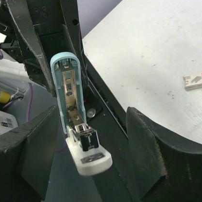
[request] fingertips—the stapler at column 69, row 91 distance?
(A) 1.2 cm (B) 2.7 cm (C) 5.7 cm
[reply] C
